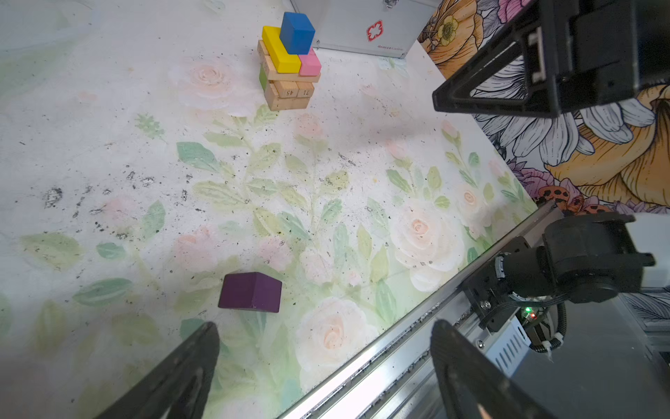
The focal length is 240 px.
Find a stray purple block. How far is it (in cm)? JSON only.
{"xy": [250, 292], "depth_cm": 21.3}
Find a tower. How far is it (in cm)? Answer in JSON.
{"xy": [290, 61], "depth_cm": 29.4}
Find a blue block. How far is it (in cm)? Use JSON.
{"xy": [297, 32], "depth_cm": 27.8}
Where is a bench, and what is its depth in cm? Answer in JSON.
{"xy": [108, 163], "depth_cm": 23.8}
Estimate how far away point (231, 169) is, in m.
0.28
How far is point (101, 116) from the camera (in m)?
0.25
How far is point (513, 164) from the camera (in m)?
0.60
